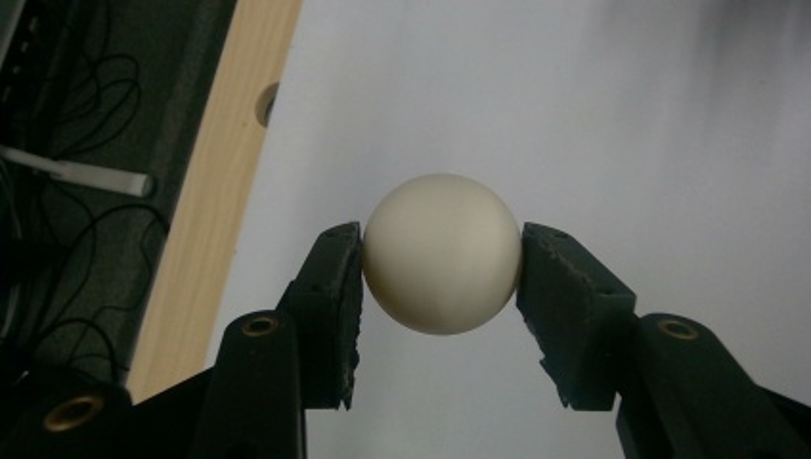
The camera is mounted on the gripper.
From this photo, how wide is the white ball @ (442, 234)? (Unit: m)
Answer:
About 0.035 meters.
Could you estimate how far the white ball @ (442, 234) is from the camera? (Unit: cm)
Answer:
About 8.7 centimeters.
